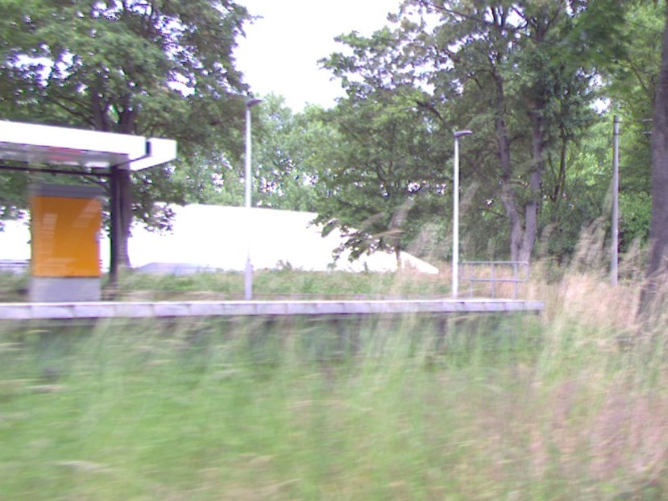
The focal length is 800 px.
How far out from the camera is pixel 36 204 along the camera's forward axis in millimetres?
14960

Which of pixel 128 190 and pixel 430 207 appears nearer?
pixel 128 190

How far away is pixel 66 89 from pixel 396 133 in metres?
8.65

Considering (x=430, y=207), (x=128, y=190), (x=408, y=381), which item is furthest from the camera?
(x=430, y=207)

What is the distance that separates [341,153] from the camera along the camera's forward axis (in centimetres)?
2308

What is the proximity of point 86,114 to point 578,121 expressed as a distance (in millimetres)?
13756

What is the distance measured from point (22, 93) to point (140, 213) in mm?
5761

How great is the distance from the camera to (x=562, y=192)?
28493 millimetres

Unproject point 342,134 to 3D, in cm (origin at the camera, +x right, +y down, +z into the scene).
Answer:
(35, -369, 2702)

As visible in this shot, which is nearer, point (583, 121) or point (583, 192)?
point (583, 121)

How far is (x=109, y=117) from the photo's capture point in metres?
24.5

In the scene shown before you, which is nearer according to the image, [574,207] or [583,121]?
[583,121]

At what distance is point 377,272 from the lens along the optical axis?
2138 centimetres

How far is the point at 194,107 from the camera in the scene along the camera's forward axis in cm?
2220

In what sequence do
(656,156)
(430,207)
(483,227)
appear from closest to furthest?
(656,156)
(430,207)
(483,227)

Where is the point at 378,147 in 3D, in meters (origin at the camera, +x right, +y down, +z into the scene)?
(1.46, -3.05, 25.07)

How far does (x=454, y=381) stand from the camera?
175 inches

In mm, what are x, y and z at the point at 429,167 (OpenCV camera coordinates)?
(3212, -2631, 26387)

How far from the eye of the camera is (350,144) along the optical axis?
77.5ft

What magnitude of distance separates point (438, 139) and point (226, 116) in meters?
6.72

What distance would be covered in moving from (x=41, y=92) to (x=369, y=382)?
1967cm

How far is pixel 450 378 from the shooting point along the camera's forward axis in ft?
15.2

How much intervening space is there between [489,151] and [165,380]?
22533mm
